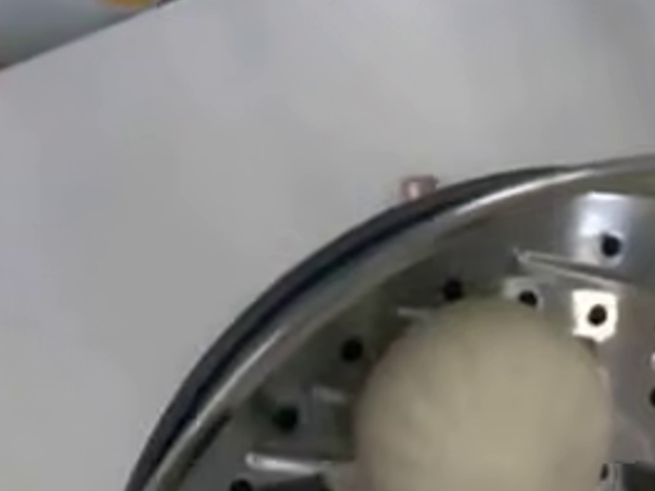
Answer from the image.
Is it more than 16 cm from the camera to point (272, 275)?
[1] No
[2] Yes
2
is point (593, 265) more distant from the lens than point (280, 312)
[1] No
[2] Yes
2
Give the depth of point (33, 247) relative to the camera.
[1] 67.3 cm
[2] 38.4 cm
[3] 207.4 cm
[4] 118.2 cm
2
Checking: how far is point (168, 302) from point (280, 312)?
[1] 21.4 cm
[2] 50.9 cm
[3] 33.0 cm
1
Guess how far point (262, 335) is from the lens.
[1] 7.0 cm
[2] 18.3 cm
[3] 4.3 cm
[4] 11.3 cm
2
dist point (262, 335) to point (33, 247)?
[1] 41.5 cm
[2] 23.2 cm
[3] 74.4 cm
2
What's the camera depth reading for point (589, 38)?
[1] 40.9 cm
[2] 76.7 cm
1
